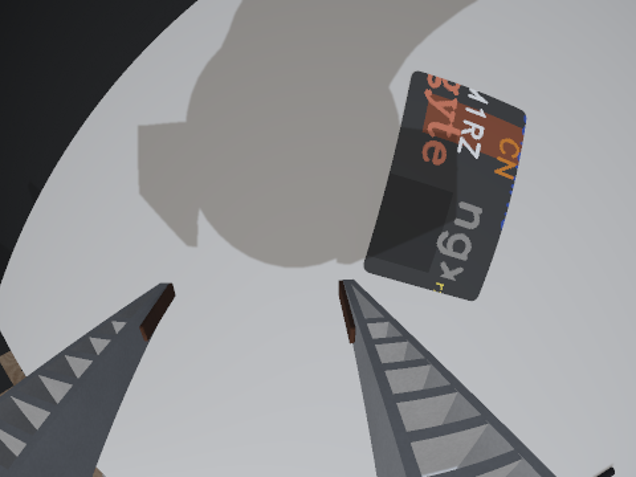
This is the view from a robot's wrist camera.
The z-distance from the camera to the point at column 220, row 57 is 5 inches.
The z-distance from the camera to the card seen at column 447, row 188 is 4 inches.
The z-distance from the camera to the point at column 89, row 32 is 28 inches.
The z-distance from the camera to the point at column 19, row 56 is 31 inches.
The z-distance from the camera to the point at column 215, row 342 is 6 inches.
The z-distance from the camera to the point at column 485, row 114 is 4 inches.
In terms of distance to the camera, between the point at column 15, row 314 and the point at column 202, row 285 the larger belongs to the point at column 15, row 314.
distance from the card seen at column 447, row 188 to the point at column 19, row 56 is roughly 76 inches
